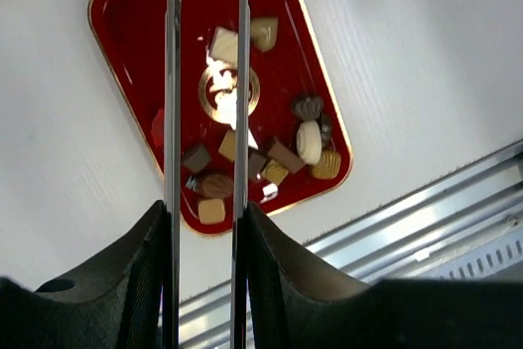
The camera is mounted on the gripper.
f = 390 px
To be in line with the red tray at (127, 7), the fingertips should slide 0.067 meters to the left.
To center on the chocolate at (279, 152), the arm must translate right.
The left-right offset of the tan square at (210, 209) with respect to the end effector is 0.002 meters to the right.
The side offset from the fingertips to the gold emblem works out to 0.009 meters to the right.
Depth-wise, along the approach, the tan square at (210, 209) lies in front of the fingers by 0.120 meters.
Projected onto the approach axis, the distance from the fingertips to the gold emblem comes to 0.194 meters.
